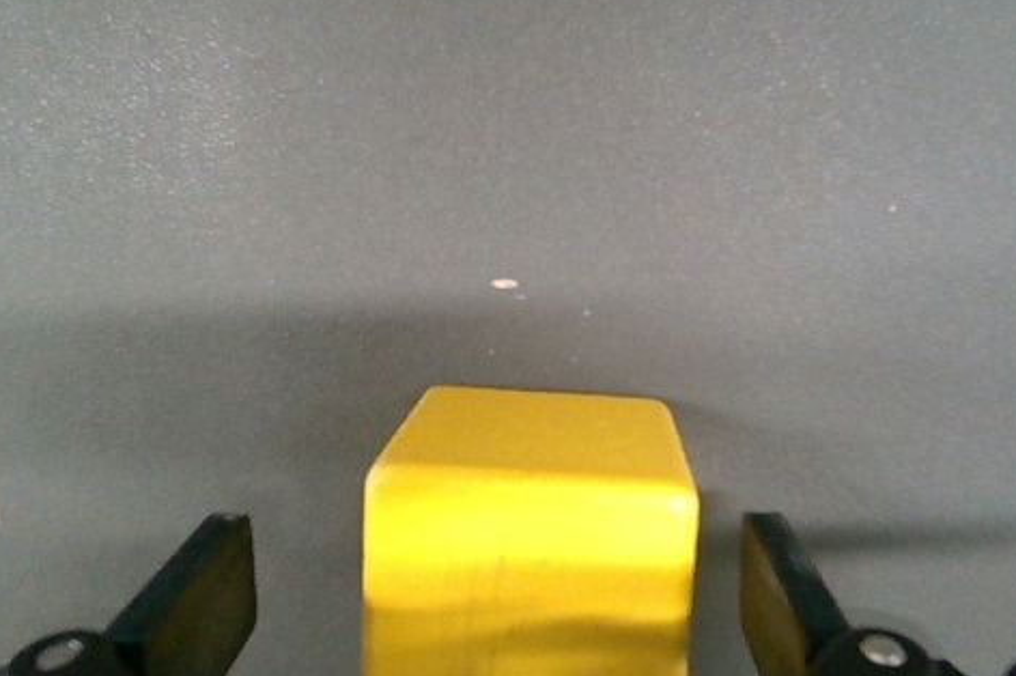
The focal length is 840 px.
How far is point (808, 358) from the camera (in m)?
0.168
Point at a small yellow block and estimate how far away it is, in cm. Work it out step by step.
Position in the image: (532, 515)
Endpoints: (365, 573), (692, 580)
Span in the image = sqrt((692 - 365)^2 + (580 - 573)^2) = 327 px
Real span: about 4.6 cm
Distance = focal length * real span / span in the image = 840 * 4.6 / 327 = 11.8 cm
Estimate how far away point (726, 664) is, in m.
0.173
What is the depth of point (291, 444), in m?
0.174
